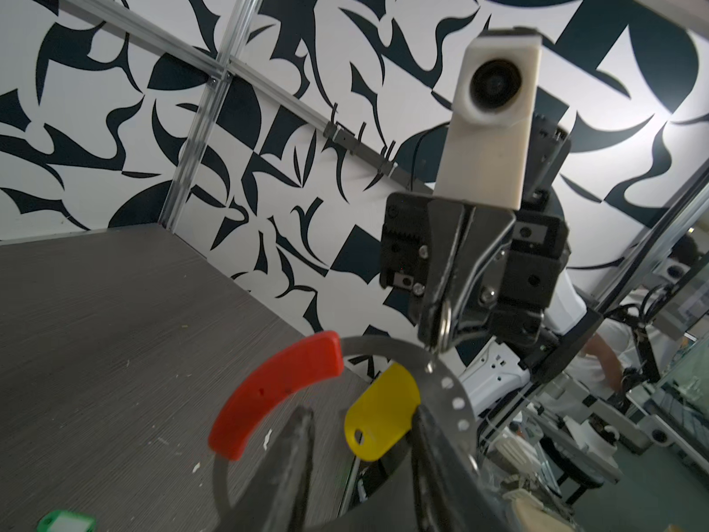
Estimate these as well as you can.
1. Can you estimate how far the spot at pixel (157, 300) is from the spot at pixel (72, 262), in cm?
about 15.9 centimetres
2. what is distance of the spot at pixel (72, 262) to the camera
(Unit: cm)
about 57.5 centimetres
3. Is the spot at pixel (157, 300) nearer the camera than the spot at pixel (37, 359), or is it the reverse?
the spot at pixel (37, 359)
4. Which has more distance from the camera: the spot at pixel (262, 231) or the spot at pixel (706, 447)?
the spot at pixel (262, 231)
